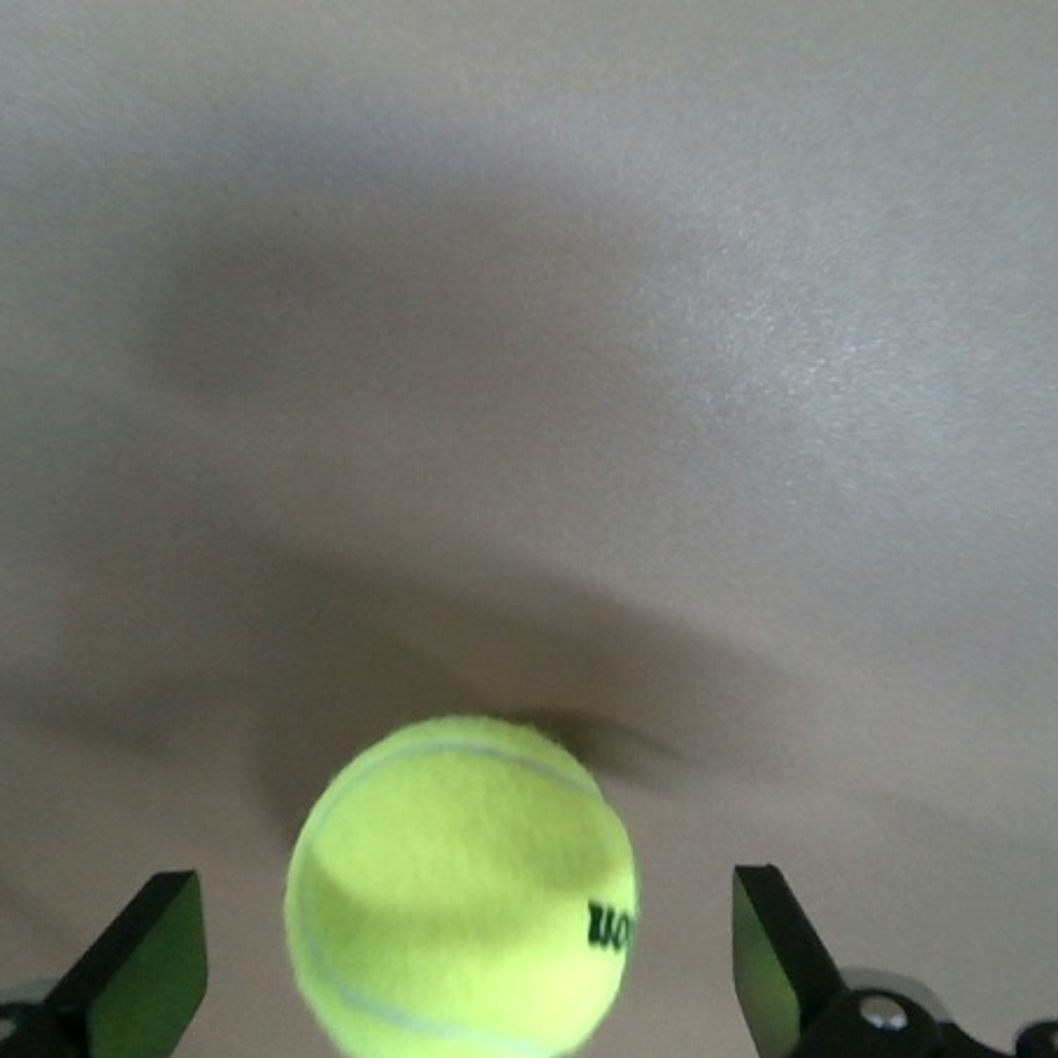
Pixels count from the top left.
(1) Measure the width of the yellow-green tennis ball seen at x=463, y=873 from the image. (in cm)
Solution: Approximately 6.2 centimeters.
